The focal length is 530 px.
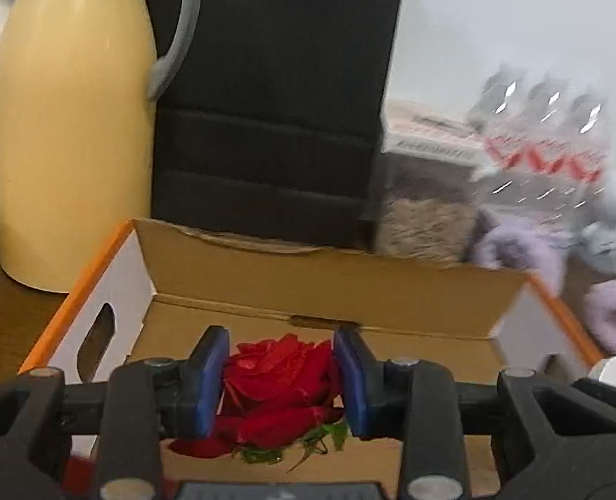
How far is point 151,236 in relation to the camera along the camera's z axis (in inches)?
15.12

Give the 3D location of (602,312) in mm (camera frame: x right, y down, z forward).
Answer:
(280, 63, 443)

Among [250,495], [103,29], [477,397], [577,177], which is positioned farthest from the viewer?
[577,177]

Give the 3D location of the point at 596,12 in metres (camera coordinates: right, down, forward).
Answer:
(0.372, -0.292, 0.544)

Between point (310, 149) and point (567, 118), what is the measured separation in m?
0.340

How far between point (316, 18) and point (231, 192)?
0.190 metres

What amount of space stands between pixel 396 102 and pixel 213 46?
0.732 feet

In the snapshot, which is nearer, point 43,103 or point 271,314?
point 43,103

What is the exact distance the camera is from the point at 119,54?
0.340 m

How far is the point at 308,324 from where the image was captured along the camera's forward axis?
0.416m

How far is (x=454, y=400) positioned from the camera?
0.301 feet

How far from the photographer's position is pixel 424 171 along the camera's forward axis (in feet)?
1.613

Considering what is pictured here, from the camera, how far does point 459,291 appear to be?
1.347 ft

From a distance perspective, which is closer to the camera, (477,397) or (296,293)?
(477,397)

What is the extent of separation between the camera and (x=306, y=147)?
1.648 feet

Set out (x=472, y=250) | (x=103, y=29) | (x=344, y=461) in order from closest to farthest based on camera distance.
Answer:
(x=344, y=461)
(x=103, y=29)
(x=472, y=250)

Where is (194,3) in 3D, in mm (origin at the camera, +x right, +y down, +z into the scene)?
(-79, -173, 335)

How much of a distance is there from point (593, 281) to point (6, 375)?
2.064 feet

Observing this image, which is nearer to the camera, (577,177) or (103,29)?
(103,29)

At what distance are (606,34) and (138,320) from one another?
63.2cm

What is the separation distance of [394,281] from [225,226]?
0.204 metres

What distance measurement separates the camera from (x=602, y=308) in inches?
17.47

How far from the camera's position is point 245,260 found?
1.300ft
